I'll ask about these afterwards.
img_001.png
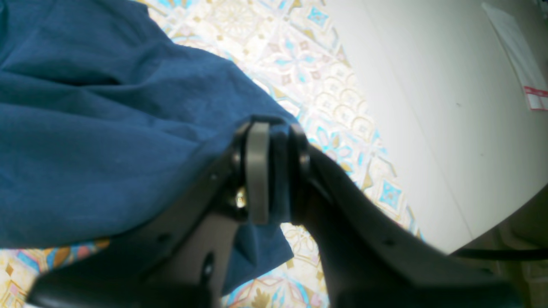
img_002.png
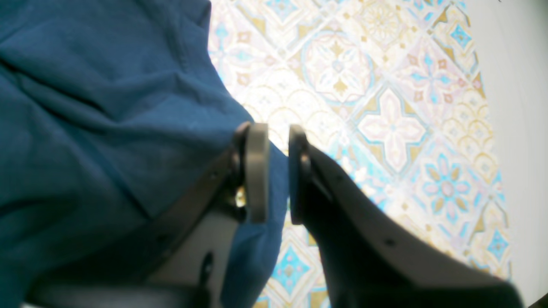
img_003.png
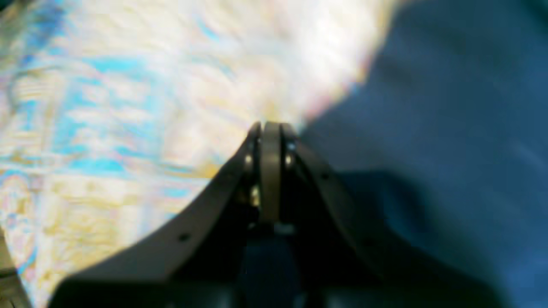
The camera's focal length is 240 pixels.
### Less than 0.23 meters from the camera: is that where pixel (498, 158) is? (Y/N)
Y.

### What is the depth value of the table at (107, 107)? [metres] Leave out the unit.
0.17

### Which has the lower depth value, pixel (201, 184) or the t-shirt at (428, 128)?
t-shirt at (428, 128)

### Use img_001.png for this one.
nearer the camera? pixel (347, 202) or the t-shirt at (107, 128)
pixel (347, 202)

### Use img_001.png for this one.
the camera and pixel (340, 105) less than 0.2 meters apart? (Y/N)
N.

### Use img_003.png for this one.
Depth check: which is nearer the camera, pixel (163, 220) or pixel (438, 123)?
pixel (438, 123)

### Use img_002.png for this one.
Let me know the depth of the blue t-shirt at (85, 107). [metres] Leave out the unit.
0.16

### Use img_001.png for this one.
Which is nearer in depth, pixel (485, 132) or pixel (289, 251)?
pixel (289, 251)

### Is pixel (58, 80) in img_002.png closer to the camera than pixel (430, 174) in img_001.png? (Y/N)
Y.

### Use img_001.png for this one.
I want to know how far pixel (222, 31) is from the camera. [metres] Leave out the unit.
0.28

